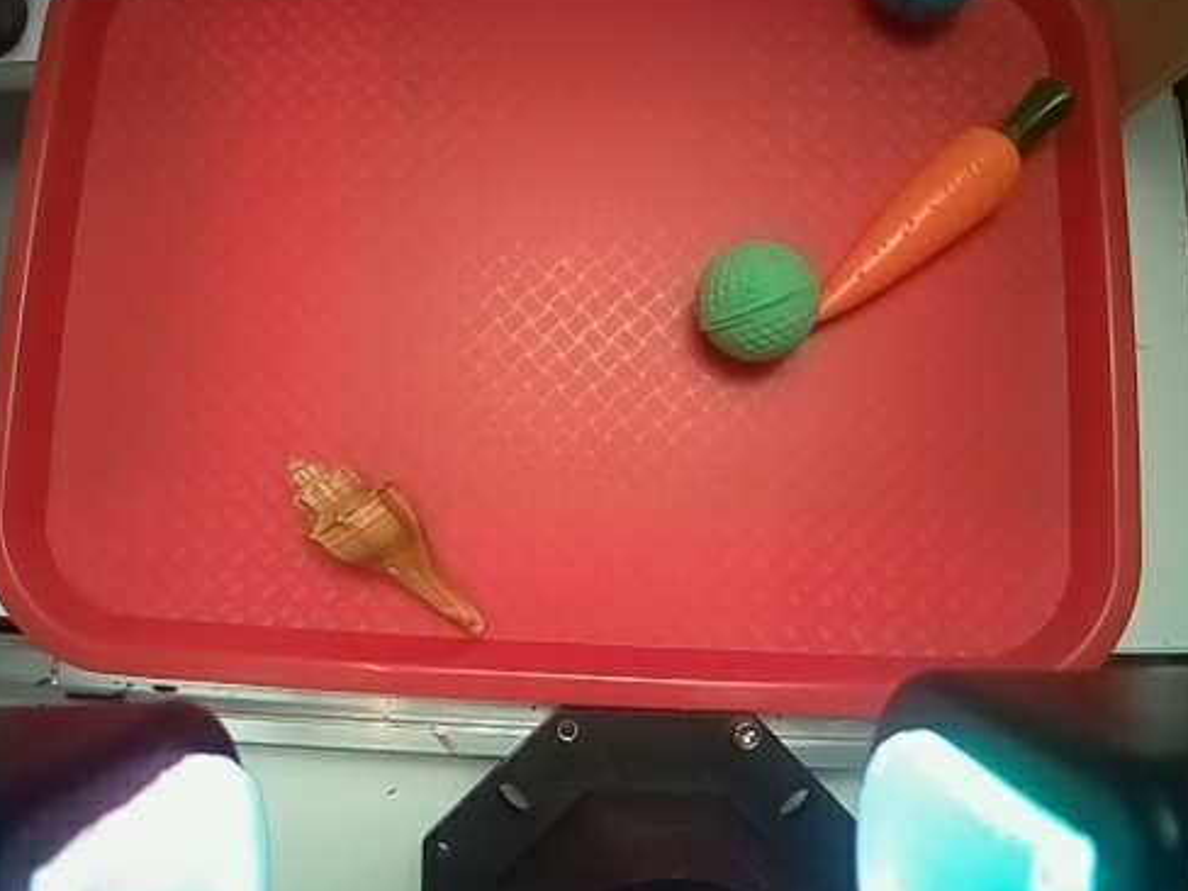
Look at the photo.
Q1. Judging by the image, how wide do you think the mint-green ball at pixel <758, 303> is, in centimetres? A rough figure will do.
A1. 4 centimetres.

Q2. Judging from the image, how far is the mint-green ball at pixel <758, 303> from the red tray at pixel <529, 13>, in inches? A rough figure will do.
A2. 6 inches.

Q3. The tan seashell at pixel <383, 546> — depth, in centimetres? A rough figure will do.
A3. 28 centimetres.

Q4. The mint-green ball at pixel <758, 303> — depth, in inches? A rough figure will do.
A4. 11 inches.

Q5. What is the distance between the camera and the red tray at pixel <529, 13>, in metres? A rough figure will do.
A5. 0.31 metres.

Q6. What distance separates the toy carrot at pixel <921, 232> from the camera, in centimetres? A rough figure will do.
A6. 28 centimetres.

